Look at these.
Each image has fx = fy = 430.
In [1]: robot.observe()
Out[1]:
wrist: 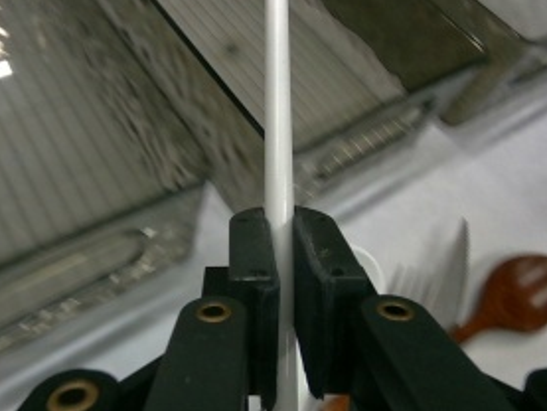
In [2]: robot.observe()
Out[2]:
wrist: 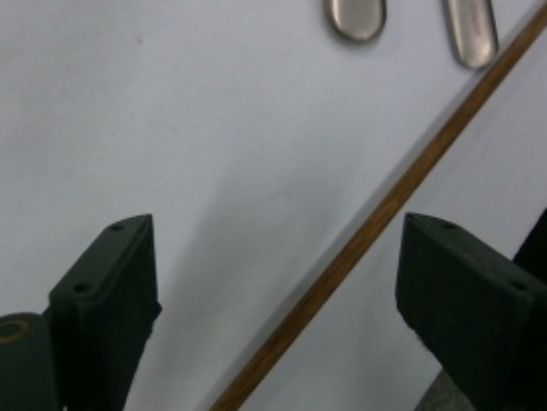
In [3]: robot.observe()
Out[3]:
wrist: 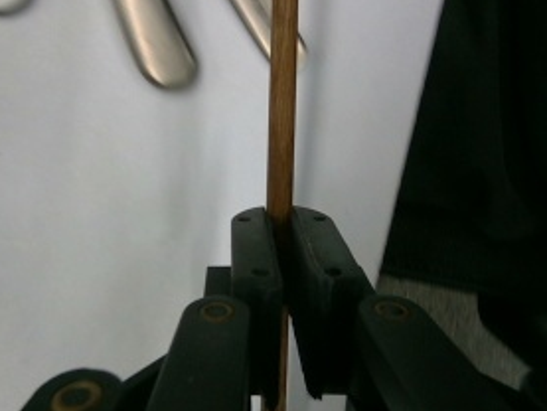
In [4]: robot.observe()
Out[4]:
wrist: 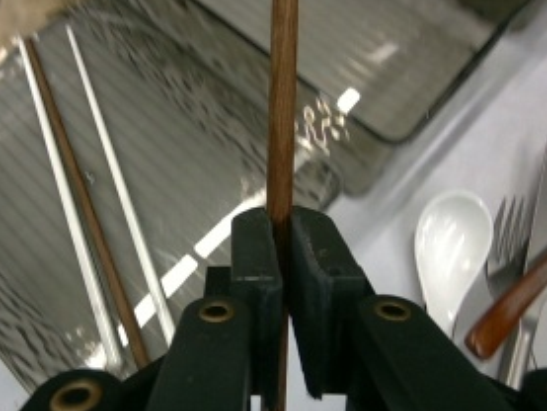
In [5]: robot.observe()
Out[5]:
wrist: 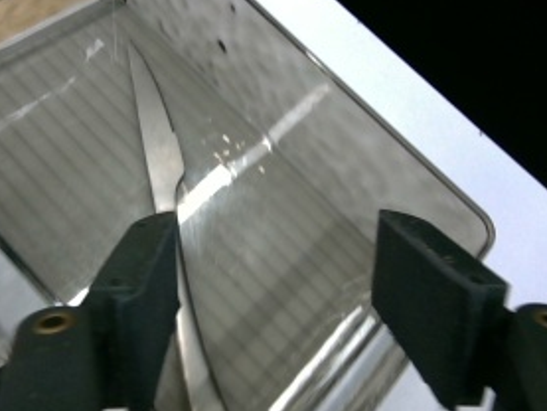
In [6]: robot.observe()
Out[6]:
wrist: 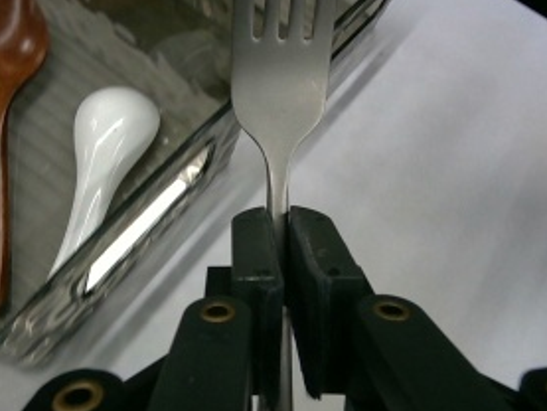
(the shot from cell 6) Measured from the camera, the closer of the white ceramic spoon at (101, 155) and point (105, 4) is the white ceramic spoon at (101, 155).
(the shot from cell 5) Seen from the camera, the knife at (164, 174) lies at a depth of 23.8 cm.
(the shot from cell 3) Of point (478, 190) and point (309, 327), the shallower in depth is point (309, 327).
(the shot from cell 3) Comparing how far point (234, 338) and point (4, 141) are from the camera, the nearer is point (234, 338).
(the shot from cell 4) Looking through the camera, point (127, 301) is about 24.2 cm away.
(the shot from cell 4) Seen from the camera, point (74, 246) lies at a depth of 25.2 cm.
